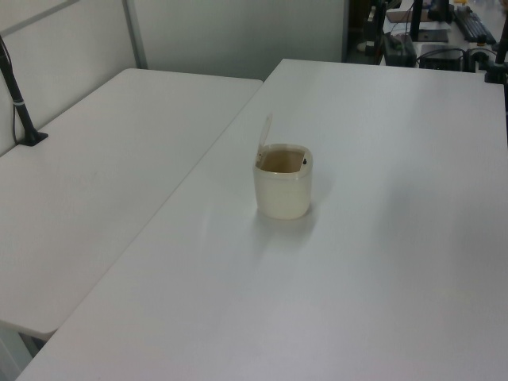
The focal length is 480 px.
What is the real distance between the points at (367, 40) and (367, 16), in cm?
5.1
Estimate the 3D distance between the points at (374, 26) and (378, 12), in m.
0.03
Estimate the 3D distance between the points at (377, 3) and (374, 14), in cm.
2.2
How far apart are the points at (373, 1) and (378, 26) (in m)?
0.06
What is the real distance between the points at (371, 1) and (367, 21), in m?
0.04
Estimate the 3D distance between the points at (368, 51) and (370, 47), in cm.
1.0
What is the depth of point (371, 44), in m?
1.04
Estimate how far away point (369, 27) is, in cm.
98.0
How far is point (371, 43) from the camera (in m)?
1.03
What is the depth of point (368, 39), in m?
1.02
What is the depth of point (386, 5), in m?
1.01
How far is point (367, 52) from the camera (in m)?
1.05
